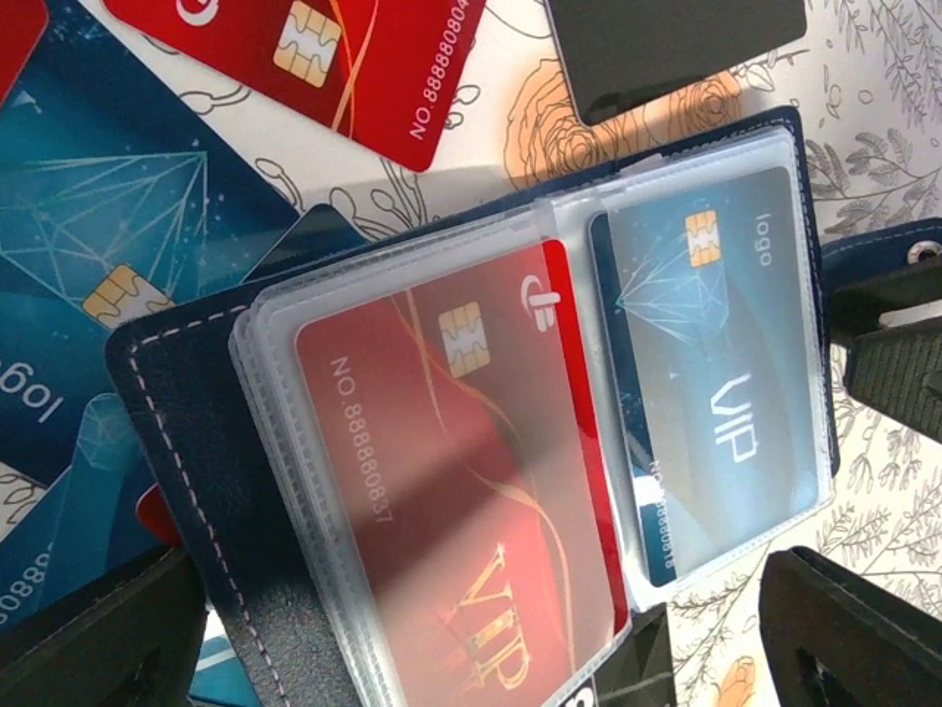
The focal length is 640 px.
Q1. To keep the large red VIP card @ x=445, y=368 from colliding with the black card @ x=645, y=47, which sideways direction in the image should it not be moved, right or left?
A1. Right.

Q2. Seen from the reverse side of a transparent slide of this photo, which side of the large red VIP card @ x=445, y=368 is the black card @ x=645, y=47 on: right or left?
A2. Left.

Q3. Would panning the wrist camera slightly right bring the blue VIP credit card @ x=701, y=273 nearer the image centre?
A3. Yes.

